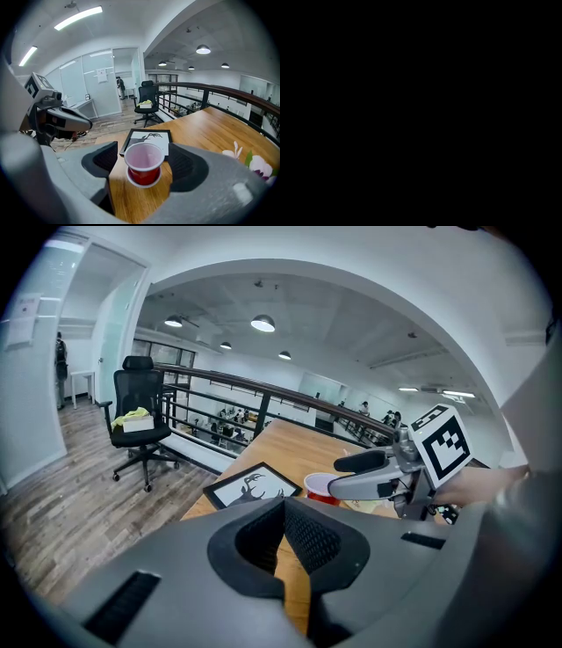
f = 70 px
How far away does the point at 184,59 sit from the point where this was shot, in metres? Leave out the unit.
4.21
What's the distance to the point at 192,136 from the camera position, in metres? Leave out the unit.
0.25
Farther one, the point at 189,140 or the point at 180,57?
point at 180,57
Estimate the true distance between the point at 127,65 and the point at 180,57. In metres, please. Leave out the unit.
4.39
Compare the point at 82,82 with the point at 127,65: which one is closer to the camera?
point at 82,82
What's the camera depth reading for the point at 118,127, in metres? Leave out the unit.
1.74
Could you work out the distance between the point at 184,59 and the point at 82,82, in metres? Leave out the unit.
7.04
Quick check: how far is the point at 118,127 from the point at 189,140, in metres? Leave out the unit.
1.75
